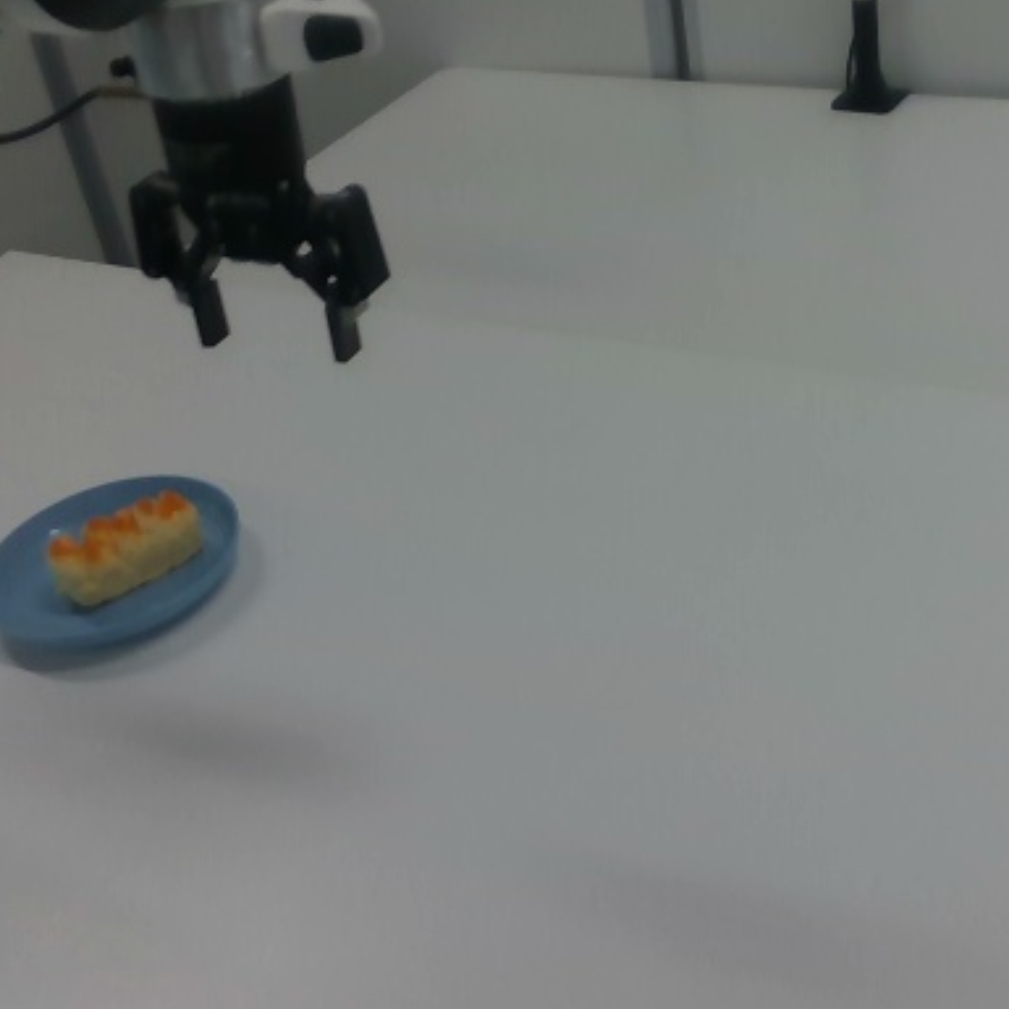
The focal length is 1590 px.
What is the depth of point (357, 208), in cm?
88.4
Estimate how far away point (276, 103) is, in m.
0.85
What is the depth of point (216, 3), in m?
0.81
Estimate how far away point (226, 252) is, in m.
0.91
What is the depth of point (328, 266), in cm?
91.6
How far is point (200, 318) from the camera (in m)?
0.95
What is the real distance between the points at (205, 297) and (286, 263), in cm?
8.2
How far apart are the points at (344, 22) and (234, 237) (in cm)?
14.2
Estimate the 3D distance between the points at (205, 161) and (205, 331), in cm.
13.5
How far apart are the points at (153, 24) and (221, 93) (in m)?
0.05
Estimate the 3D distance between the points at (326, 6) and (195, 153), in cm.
10.5
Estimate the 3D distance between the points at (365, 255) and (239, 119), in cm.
10.5
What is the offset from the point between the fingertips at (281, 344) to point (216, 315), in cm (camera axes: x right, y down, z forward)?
-4.1, -1.8, 0.8
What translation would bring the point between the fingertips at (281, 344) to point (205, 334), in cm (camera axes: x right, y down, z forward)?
-4.6, -0.6, 0.2
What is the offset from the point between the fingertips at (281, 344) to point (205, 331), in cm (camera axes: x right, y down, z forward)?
-4.6, -0.8, 0.2
